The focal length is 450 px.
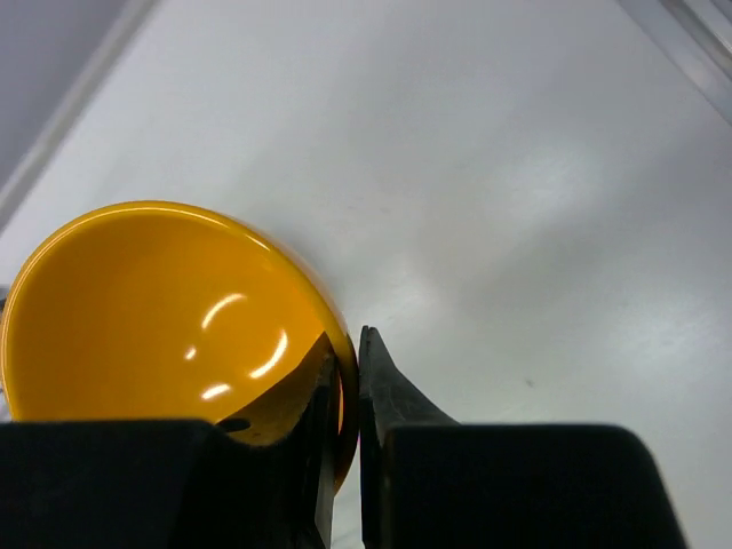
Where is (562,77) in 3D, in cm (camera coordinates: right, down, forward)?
(12.7, -13.2, 29.4)

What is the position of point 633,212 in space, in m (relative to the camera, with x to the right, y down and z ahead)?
(0.171, -0.042, 0.290)

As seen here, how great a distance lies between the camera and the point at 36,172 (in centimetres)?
48.8

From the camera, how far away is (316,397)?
87mm

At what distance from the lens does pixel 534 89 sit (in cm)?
30.1

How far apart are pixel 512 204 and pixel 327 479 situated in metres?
0.27

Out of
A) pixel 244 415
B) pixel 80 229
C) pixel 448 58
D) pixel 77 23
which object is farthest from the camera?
pixel 77 23

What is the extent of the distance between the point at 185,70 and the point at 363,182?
0.651 ft

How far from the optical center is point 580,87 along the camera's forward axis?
0.29 m

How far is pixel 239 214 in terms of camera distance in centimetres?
39.7

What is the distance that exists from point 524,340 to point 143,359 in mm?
250

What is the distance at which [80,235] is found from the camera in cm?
13.2

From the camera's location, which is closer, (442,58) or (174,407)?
(174,407)

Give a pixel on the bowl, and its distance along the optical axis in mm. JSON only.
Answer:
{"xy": [150, 310], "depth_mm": 169}

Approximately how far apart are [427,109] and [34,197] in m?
0.44

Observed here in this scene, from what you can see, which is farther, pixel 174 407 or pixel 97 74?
pixel 97 74

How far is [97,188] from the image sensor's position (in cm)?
45.5

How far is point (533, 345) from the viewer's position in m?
0.32
